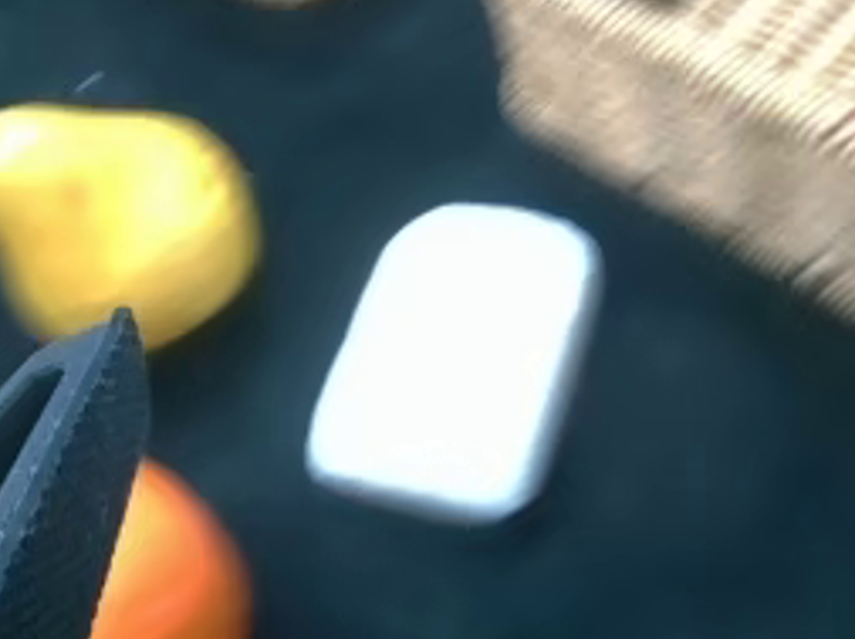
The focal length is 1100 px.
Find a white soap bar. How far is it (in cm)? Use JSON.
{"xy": [451, 380], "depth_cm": 29.6}
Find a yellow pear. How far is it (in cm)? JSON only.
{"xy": [106, 194], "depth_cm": 30.5}
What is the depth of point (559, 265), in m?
0.306
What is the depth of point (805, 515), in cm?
27.9
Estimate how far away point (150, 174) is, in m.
0.314
